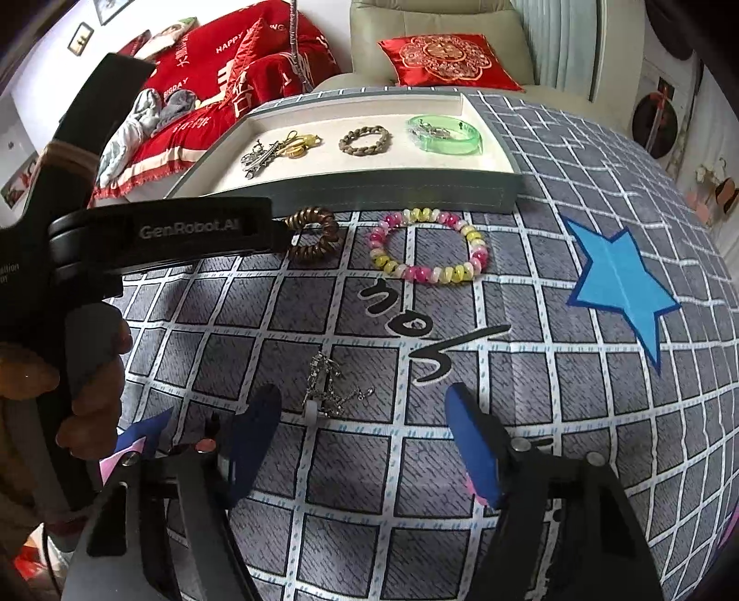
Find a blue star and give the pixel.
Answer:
[619, 287]

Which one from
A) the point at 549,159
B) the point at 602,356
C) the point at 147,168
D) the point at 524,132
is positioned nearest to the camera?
the point at 602,356

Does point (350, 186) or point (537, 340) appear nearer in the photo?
point (537, 340)

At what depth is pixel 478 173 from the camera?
0.499ft

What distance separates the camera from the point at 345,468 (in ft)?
0.368

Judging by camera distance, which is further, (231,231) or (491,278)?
(491,278)

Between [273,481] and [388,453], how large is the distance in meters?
0.055

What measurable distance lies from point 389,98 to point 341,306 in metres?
0.290

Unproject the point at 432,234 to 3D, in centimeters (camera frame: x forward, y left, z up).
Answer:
(17.4, -4.5, 5.3)

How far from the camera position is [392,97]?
271 millimetres

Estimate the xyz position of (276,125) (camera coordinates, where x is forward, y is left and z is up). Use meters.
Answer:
(0.310, 0.115, 0.258)

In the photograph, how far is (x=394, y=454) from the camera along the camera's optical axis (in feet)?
0.371

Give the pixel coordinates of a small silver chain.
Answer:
[328,389]

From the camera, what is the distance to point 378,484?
10.6cm

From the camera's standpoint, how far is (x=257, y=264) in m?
0.182

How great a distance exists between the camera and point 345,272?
16.6cm

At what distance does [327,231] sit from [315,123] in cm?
23.6

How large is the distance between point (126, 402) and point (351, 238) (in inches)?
7.70

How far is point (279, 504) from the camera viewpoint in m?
0.105
